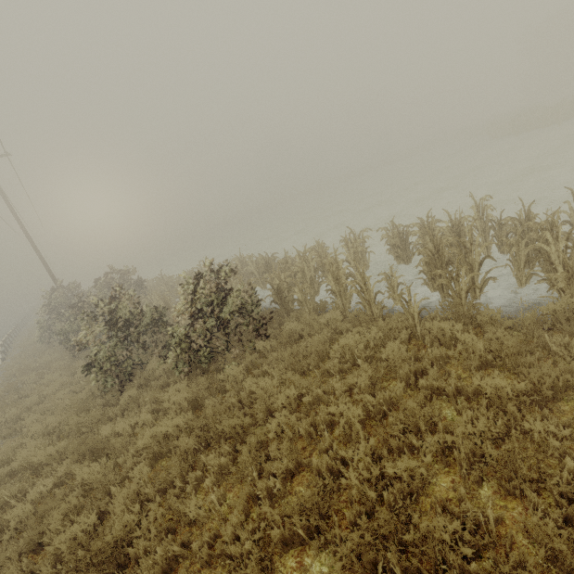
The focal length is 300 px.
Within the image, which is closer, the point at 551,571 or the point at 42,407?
the point at 551,571

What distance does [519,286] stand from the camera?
6.79m

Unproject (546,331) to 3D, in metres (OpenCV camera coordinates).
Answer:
(4.32, 0.73, 4.95)

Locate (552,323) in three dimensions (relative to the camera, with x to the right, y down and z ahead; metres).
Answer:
(4.39, 0.59, 4.93)

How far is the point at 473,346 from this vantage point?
191 inches

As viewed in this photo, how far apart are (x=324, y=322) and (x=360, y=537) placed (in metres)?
4.96

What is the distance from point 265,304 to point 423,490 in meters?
9.20

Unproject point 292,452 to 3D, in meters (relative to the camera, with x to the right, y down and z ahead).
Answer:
(0.09, 2.52, 4.52)

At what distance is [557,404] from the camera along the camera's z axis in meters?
3.96

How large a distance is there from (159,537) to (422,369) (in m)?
4.80

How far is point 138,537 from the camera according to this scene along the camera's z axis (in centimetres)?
419

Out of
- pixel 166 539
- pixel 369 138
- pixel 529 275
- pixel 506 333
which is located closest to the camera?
pixel 166 539

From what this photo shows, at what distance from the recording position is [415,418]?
4242 millimetres

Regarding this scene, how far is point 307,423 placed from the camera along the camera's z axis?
501 cm

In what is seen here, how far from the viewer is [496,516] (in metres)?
3.02

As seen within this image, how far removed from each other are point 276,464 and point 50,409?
966 cm

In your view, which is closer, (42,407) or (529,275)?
(529,275)

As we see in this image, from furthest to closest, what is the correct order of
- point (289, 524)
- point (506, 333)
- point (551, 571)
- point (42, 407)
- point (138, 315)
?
1. point (42, 407)
2. point (138, 315)
3. point (506, 333)
4. point (289, 524)
5. point (551, 571)

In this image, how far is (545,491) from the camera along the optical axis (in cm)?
321

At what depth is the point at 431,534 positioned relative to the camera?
2.87m

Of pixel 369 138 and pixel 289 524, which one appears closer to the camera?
pixel 289 524
